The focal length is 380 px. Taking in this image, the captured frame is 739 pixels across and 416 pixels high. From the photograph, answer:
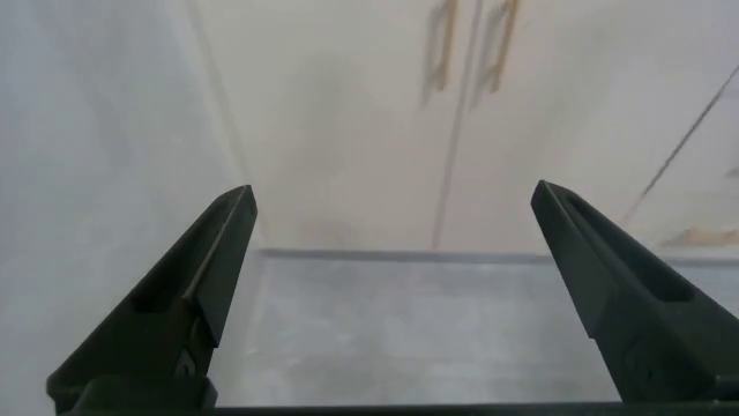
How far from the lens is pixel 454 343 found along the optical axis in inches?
35.07

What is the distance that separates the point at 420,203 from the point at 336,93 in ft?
1.022

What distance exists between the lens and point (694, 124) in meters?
0.642

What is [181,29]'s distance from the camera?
1.838 ft

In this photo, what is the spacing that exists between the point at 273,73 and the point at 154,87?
0.174m

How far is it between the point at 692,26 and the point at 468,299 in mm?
684

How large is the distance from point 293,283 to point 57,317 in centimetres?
62.7

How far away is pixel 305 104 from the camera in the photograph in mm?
643

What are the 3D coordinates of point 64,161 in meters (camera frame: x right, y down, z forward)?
(-0.320, -0.051, 0.392)

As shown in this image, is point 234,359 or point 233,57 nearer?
point 233,57

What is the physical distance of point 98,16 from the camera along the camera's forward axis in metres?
0.426

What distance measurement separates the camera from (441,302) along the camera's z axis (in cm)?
95.8

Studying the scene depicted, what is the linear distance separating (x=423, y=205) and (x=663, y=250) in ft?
1.985

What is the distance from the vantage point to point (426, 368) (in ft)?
2.800

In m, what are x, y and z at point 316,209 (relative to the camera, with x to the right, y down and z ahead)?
(-0.113, -0.002, 0.838)

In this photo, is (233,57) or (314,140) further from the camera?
(314,140)

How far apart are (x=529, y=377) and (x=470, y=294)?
23.0cm

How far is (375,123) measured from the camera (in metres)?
0.665

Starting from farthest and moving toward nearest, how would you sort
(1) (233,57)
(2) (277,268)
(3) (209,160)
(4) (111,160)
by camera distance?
(2) (277,268) → (3) (209,160) → (1) (233,57) → (4) (111,160)

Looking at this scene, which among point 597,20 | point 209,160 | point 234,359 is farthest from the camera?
point 234,359

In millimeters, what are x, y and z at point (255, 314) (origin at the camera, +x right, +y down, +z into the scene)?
(-279, 260, 936)

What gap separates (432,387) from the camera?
825mm

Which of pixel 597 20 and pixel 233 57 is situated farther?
pixel 233 57
